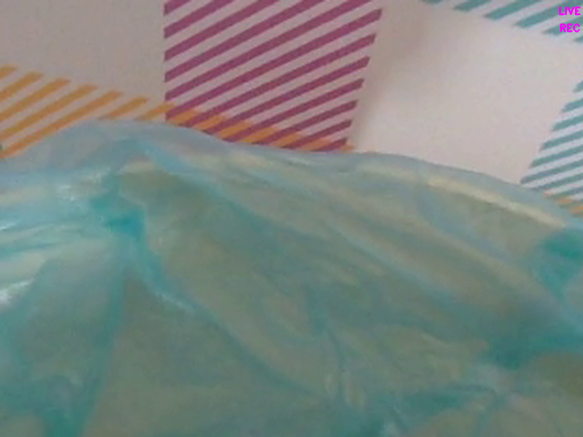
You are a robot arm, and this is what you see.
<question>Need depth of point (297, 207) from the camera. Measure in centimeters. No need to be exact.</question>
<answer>17 cm.</answer>
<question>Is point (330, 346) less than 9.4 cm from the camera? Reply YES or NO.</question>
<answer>NO.</answer>
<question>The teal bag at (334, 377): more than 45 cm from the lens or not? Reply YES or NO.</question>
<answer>NO.</answer>
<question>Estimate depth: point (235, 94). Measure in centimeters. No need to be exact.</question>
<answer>35 cm.</answer>
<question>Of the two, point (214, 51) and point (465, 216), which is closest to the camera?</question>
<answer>Point (465, 216).</answer>
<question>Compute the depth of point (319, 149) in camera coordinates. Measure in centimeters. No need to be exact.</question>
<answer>36 cm.</answer>
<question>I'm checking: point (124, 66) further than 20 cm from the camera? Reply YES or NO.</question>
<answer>YES.</answer>
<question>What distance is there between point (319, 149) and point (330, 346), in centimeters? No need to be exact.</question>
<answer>17 cm.</answer>
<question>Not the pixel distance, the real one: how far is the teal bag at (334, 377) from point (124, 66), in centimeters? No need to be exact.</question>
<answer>19 cm.</answer>
